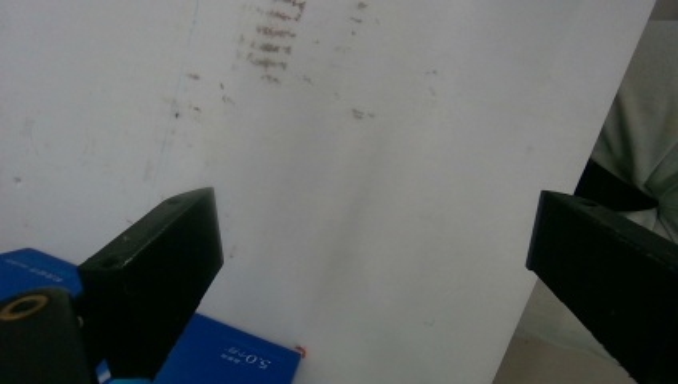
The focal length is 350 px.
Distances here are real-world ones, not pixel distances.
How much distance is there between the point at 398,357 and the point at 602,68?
25.1cm

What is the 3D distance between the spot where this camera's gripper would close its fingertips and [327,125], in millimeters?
151

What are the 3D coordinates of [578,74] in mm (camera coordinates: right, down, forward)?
(163, -81, 235)

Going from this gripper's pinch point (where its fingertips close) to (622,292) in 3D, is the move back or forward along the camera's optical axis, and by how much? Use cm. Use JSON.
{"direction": "back", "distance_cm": 4.7}

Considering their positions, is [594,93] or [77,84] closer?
[594,93]

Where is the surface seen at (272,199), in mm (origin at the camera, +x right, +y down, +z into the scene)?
(-50, 5, 262)

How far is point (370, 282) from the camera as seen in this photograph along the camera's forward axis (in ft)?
0.86

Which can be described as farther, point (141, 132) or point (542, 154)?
point (141, 132)

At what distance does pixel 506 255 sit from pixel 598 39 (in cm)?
15.9

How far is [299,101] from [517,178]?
0.17 metres

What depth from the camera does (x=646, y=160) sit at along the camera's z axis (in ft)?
1.26

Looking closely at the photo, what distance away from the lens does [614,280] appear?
68 mm

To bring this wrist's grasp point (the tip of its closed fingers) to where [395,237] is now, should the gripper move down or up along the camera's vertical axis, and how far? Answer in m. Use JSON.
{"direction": "down", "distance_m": 0.026}

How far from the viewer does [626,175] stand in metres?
0.42

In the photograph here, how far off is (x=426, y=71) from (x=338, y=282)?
16.7 centimetres

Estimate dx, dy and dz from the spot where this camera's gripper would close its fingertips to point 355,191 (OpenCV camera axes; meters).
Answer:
(0.002, -0.008, 0.142)

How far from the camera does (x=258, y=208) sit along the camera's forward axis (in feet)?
0.86

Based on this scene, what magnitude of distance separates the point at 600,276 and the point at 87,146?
32.8 cm

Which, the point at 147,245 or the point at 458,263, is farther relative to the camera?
the point at 458,263

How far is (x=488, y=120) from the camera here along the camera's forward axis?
24.3cm

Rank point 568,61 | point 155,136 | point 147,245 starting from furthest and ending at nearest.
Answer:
point 155,136 > point 568,61 > point 147,245

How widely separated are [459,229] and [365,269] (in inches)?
2.96

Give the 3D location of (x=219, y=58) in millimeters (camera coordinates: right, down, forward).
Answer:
(-88, -99, 255)

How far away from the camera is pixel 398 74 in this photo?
24.5 cm

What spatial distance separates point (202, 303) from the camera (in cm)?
27.5

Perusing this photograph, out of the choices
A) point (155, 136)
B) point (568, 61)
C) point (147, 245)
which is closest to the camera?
point (147, 245)

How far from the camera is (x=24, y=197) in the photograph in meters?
0.28
